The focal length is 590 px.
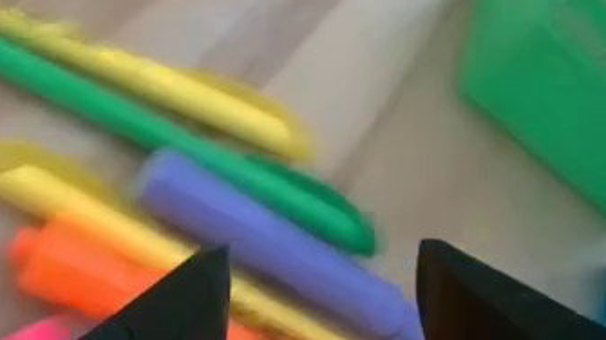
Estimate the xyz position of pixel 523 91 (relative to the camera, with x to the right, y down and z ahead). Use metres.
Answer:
(0.090, -0.032, 0.249)

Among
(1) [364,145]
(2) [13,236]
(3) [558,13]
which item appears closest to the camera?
(2) [13,236]

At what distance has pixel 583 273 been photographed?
0.906ft

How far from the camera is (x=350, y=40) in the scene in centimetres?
24.2

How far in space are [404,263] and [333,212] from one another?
0.133 ft

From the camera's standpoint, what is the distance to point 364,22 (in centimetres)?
25.2

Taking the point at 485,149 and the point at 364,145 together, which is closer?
the point at 364,145

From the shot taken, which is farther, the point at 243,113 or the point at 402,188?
the point at 402,188

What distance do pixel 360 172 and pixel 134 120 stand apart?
0.290ft

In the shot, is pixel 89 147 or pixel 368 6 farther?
pixel 368 6

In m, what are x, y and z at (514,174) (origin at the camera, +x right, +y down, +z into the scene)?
(0.095, 0.002, 0.274)

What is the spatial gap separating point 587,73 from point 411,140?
6.9 cm

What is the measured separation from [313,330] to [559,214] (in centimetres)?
16.1

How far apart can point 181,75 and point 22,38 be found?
0.047 meters

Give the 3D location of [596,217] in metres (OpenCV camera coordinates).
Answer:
(0.143, 0.023, 0.299)

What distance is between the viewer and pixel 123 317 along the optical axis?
7.3 centimetres

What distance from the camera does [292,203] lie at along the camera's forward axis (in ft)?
0.608

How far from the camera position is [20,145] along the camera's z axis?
0.483 feet

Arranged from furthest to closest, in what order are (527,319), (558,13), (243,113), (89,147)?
(558,13)
(243,113)
(89,147)
(527,319)

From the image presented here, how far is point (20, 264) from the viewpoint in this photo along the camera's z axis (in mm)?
136

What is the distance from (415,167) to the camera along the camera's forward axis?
0.778 ft

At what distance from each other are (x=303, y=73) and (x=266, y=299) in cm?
8.9

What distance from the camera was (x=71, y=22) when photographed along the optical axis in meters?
0.172
